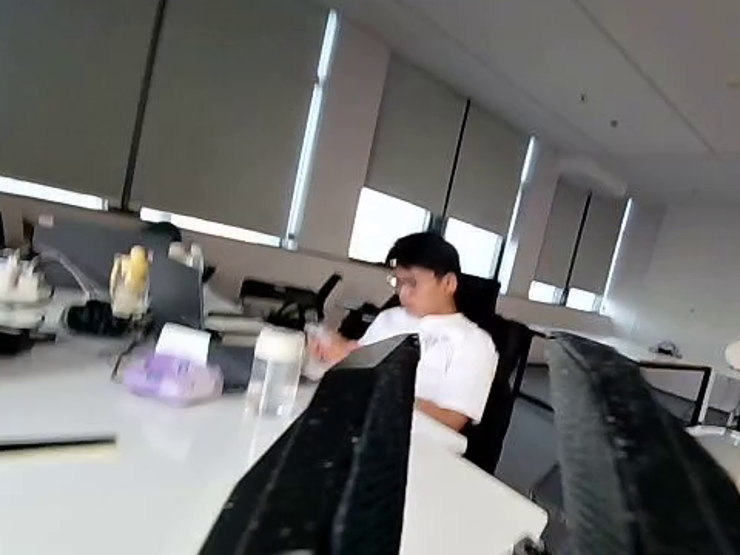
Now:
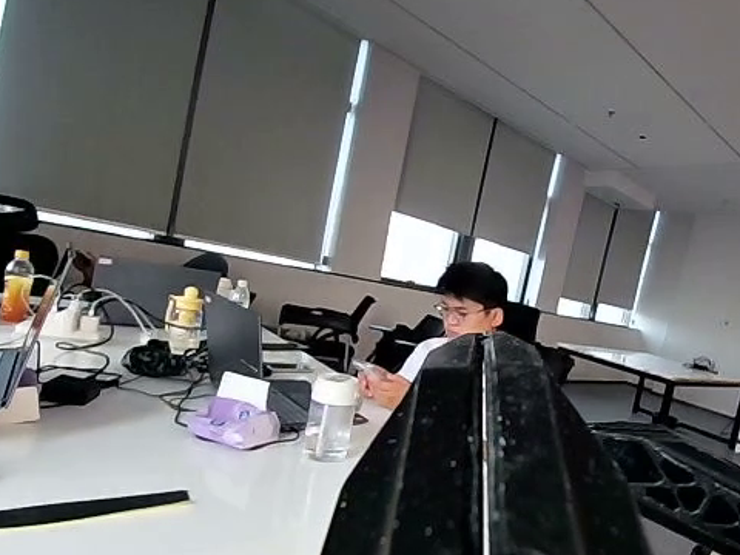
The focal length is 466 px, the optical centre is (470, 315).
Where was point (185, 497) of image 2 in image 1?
[111, 442]
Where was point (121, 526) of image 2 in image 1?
[38, 467]
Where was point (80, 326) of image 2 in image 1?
[18, 285]
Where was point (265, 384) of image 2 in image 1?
[206, 339]
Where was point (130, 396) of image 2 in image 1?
[65, 353]
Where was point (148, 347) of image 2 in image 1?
[88, 307]
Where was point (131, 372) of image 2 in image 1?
[69, 330]
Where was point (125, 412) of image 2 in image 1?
[59, 366]
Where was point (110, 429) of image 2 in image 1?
[40, 381]
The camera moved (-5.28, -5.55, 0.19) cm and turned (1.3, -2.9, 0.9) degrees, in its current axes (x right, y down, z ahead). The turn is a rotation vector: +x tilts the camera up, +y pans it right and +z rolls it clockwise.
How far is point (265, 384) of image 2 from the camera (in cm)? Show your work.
In image 1: (206, 339)
Lens distortion: small
Without the rotation = (206, 339) rotated by (-1.3, 2.9, -0.9) degrees = (236, 353)
Shift in y = 353 - 384 = -31 px
Pixels from centre = 353 - 315 = 38 px
Depth = (focal length * move down - pixels from centre * move ahead) / shift = (466 * (-5.55) - 38 * 0.19) / (-31) = (-2586.3 - 7.22) / (-31) = -2593.52 / (-31) = 83.7 cm
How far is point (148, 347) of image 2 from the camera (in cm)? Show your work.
In image 1: (88, 307)
Lens distortion: small
Without the rotation = (88, 307) rotated by (-1.3, 2.9, -0.9) degrees = (126, 323)
Shift in y = 323 - 347 = -24 px
Pixels from centre = 323 - 315 = 8 px
Depth = (focal length * move down - pixels from centre * move ahead) / shift = (466 * (-5.55) - 8 * 0.19) / (-24) = (-2586.3 - 1.52) / (-24) = -2587.82 / (-24) = 107.8 cm
